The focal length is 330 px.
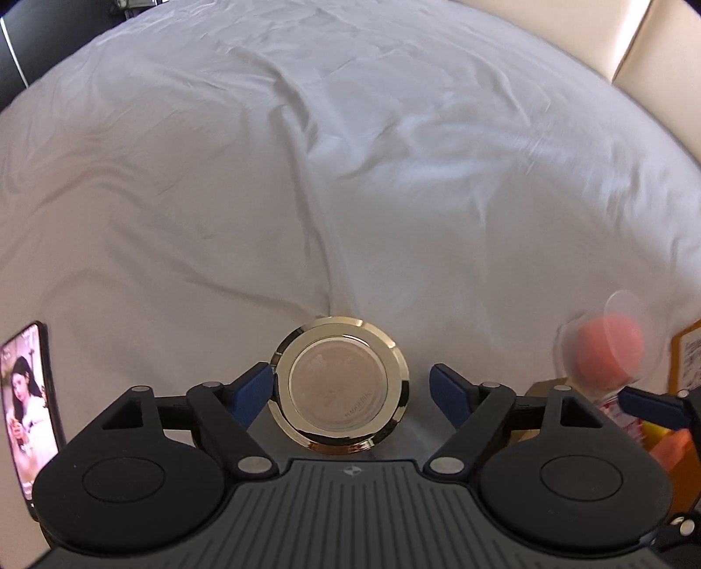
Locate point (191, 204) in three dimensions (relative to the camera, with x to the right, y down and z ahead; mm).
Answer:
(-129, -70, 234)

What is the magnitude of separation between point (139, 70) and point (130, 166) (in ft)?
0.973

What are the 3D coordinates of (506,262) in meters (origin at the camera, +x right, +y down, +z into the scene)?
(0.116, -0.021, 0.225)

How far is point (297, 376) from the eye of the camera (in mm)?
144

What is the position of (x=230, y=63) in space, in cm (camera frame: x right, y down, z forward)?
(-16.8, -31.5, 34.6)

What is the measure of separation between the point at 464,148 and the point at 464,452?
289 mm

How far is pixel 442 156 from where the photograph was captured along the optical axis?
270 mm

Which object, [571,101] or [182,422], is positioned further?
[571,101]

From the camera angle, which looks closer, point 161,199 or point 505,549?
point 505,549

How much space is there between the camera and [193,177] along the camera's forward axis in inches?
9.74

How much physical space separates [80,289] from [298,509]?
0.861ft

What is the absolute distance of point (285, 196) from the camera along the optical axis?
24.0 centimetres

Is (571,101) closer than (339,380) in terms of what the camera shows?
No

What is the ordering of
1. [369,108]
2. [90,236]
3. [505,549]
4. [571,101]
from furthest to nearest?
1. [571,101]
2. [369,108]
3. [90,236]
4. [505,549]

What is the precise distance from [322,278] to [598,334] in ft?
0.602

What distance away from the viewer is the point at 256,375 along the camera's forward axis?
0.123m

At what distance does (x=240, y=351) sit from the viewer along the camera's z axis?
188 mm

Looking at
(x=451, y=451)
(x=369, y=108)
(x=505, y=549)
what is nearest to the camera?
(x=505, y=549)

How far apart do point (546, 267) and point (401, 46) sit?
39.3 cm

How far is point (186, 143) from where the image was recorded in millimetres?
268

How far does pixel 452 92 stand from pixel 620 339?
0.327 metres

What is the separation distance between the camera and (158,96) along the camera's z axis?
1.028 feet

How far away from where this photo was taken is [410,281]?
214 millimetres
